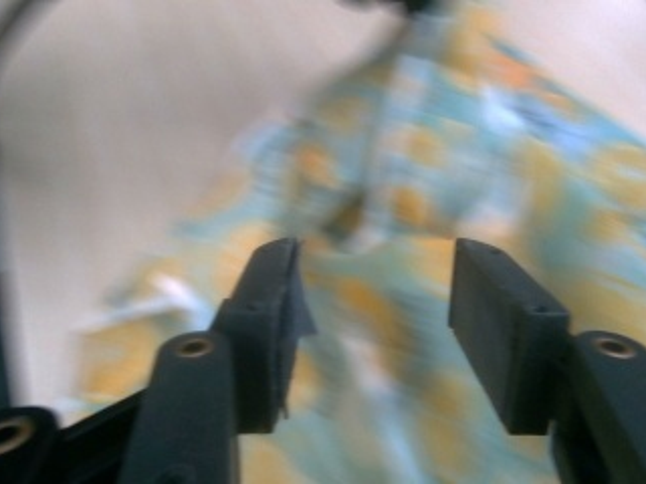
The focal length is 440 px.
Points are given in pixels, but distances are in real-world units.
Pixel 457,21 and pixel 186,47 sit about 20.7 cm from each other.
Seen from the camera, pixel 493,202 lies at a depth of 25.3 cm.
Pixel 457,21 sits 31.6 cm from the camera.
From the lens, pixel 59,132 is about 29.8 cm away.
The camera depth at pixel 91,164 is 28.9 cm.
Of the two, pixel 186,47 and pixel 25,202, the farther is pixel 186,47.
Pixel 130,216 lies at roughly 27.4 cm from the camera.
